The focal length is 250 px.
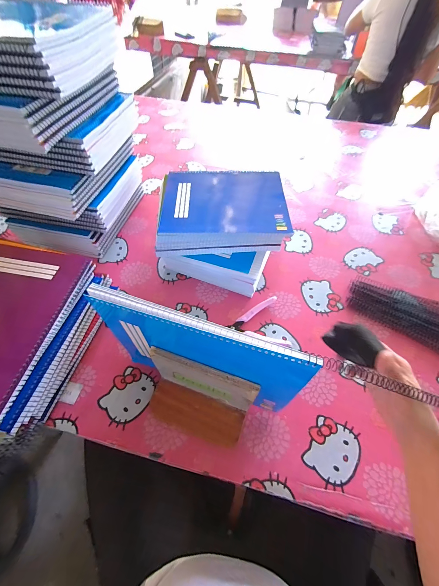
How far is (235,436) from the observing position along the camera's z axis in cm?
36.6

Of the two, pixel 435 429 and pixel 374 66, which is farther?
pixel 374 66

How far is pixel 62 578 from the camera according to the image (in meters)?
0.856

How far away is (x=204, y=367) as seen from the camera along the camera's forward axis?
31.1cm

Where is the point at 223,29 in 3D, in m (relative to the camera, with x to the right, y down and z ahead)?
(0.031, -1.955, 1.838)

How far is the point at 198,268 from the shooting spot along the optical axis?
509 millimetres

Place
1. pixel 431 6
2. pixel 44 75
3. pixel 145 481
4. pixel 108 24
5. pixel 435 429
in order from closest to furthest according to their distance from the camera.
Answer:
1. pixel 435 429
2. pixel 44 75
3. pixel 108 24
4. pixel 145 481
5. pixel 431 6

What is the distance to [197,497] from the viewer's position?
1.582 ft

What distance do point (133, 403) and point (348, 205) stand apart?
70.1cm

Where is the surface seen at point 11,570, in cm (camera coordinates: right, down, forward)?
(-70.2, 93.5, 83.4)

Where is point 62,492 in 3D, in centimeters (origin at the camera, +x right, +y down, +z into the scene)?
(-62.0, 78.7, 97.8)

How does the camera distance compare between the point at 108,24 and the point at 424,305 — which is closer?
the point at 108,24

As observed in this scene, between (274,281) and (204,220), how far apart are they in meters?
0.194

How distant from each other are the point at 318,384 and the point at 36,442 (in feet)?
4.002

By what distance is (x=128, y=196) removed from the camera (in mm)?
584

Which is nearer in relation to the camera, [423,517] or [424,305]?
[423,517]

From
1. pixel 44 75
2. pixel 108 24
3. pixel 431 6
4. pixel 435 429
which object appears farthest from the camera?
pixel 431 6

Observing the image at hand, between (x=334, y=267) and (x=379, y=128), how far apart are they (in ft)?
2.502

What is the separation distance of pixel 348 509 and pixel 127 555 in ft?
1.223

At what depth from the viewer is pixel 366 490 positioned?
33.8 centimetres

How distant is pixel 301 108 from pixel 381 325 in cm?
243.6

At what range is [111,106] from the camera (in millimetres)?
479

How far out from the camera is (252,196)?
51.4 centimetres
